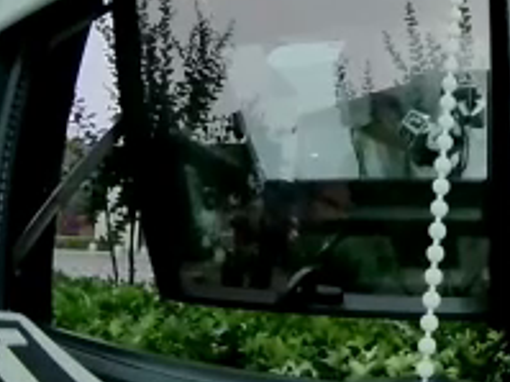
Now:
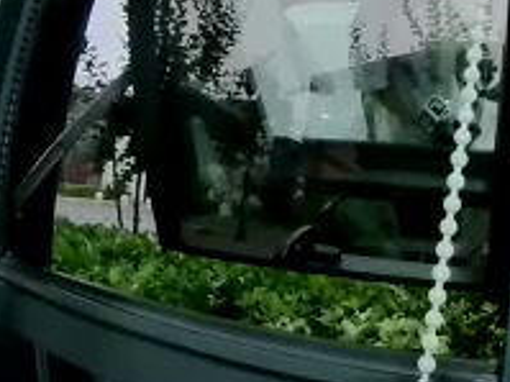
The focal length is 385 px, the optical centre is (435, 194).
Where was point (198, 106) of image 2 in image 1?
[189, 153]
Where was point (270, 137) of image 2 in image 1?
[262, 179]
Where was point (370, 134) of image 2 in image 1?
[361, 171]
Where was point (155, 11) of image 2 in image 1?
[141, 61]
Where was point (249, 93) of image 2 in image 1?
[239, 137]
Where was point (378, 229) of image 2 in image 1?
[376, 265]
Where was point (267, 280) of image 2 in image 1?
[270, 325]
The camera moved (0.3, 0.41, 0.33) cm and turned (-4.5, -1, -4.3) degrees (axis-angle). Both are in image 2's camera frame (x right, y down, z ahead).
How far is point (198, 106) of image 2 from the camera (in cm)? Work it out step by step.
Match in image 1: (189, 153)
Lens distortion: too large to triangulate
Depth by eye ≈ 57.1 cm
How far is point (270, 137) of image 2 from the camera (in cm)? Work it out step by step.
Match in image 1: (262, 179)
Lens distortion: too large to triangulate
Depth by eye ≈ 57.3 cm
